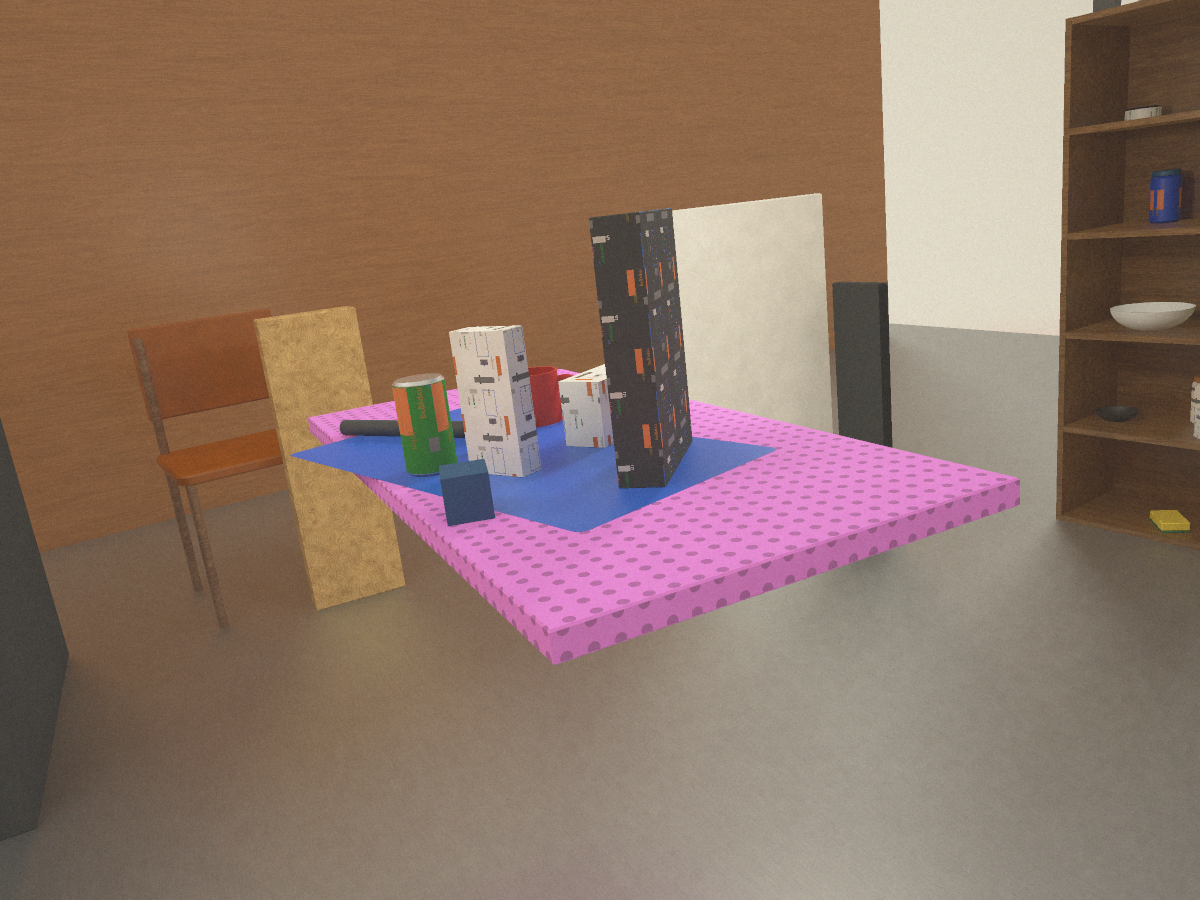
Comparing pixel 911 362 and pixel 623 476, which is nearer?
pixel 623 476

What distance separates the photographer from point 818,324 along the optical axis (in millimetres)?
2734

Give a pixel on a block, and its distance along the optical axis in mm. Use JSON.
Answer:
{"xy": [466, 492], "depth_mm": 925}

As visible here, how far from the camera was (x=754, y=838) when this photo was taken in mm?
1480

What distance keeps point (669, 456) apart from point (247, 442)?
7.062 feet

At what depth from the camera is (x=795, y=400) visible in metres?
2.746

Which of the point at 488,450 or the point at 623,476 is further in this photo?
the point at 488,450

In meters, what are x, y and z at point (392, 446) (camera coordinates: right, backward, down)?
(-0.306, -1.316, -0.005)

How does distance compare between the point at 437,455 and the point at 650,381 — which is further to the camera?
the point at 437,455

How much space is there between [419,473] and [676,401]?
338mm

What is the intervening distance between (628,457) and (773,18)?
495.7 centimetres

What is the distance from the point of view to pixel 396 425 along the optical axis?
135.9 centimetres

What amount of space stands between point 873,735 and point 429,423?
112.1cm

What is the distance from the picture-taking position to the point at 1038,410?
3849mm

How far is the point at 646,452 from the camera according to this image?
0.970 meters

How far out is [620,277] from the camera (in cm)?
92.4

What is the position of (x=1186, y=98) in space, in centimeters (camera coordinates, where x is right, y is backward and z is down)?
(156.7, -238.4, -93.9)

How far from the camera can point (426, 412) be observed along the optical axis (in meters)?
1.106
